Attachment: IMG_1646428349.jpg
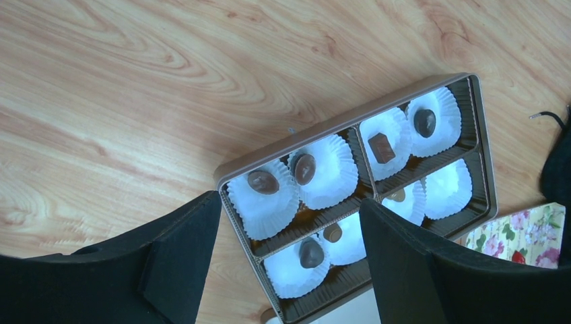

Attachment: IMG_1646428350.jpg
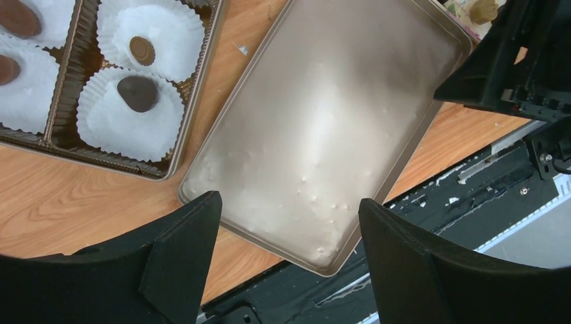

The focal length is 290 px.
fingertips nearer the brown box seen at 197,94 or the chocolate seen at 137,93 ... brown box
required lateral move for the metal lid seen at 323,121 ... right
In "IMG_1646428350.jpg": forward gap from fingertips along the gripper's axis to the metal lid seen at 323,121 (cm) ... 16.3
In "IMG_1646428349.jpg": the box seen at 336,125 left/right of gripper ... right
